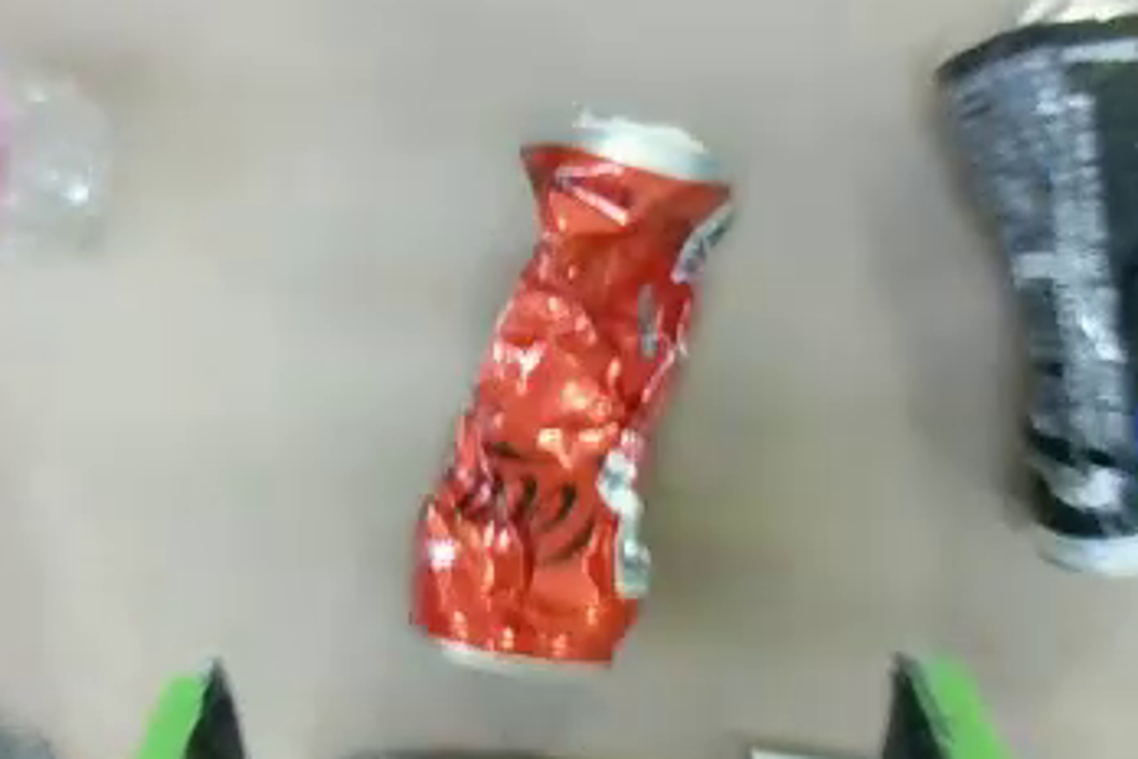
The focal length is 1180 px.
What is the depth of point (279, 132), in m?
0.30
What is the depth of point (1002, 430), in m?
0.30
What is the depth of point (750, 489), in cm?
30.4
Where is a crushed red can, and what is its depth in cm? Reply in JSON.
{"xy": [528, 528], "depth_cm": 26.7}
